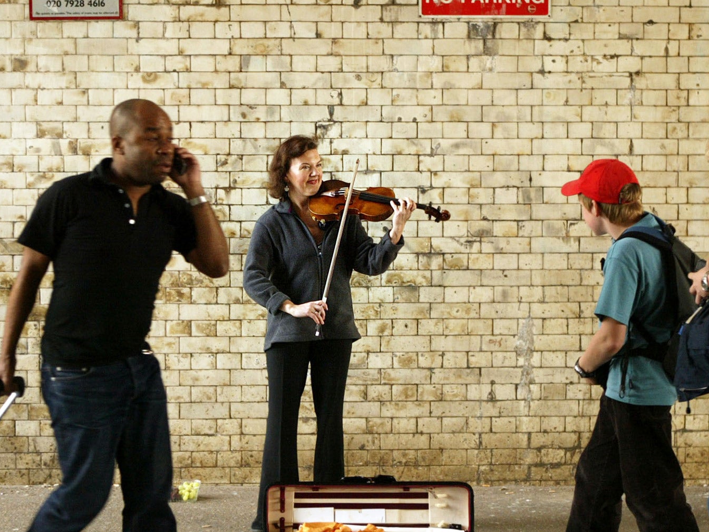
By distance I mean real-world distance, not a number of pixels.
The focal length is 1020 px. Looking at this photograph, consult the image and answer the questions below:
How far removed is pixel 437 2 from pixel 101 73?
6.95 feet

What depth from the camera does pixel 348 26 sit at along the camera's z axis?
6357mm

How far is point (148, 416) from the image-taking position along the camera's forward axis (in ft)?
11.5

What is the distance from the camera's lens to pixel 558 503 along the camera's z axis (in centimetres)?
602

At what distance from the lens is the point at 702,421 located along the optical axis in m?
6.58

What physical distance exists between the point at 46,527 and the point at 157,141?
1.37 metres

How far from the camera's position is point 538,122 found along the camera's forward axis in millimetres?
6452

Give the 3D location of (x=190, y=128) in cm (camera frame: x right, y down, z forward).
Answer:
(-102, -85, 633)

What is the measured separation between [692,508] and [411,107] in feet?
9.54

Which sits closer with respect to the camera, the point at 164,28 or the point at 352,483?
the point at 352,483

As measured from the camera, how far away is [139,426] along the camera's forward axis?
351 centimetres

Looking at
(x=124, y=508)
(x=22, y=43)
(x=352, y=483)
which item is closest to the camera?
(x=124, y=508)

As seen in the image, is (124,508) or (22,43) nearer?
(124,508)

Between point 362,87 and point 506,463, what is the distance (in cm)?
253

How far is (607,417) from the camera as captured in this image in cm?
409

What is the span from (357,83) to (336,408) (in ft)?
7.25

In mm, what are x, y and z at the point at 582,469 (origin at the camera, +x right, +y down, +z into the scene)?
(927, 828, 4181)

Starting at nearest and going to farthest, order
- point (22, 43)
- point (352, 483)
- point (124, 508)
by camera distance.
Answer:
1. point (124, 508)
2. point (352, 483)
3. point (22, 43)

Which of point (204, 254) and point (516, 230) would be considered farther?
point (516, 230)

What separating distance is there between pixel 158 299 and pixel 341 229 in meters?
1.75

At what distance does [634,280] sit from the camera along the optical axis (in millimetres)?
3854

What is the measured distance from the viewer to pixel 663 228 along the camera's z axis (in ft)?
13.1

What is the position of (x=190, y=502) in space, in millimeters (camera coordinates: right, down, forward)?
(-962, 1381, 5927)
